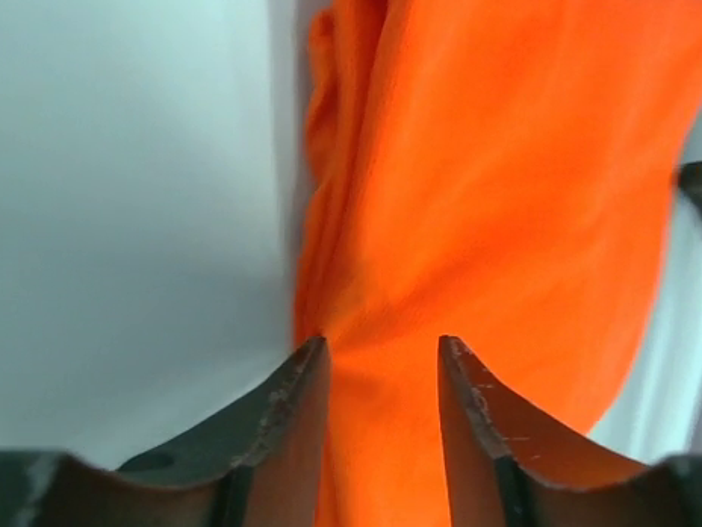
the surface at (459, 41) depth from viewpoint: 0.153 metres
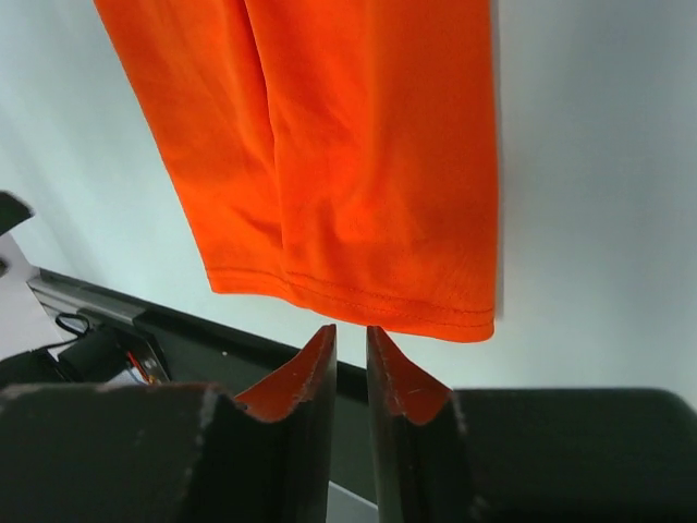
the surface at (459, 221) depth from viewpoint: 0.178 metres
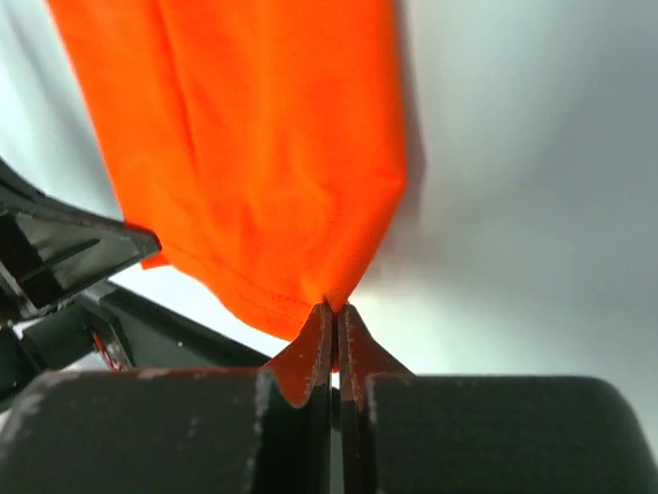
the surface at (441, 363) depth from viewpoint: 0.206 metres
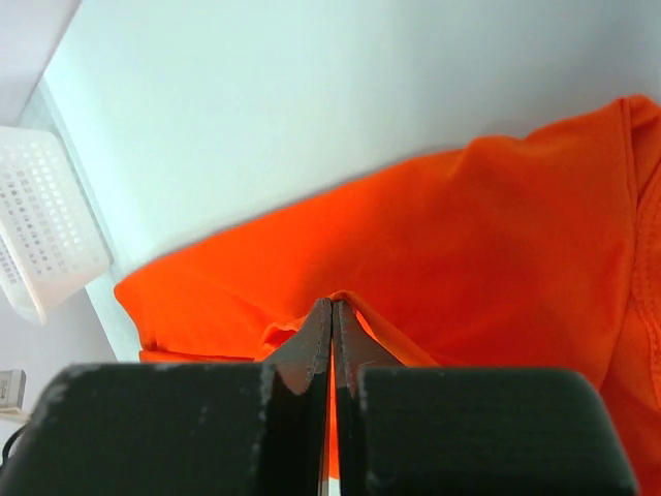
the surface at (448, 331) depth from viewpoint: 0.226 metres
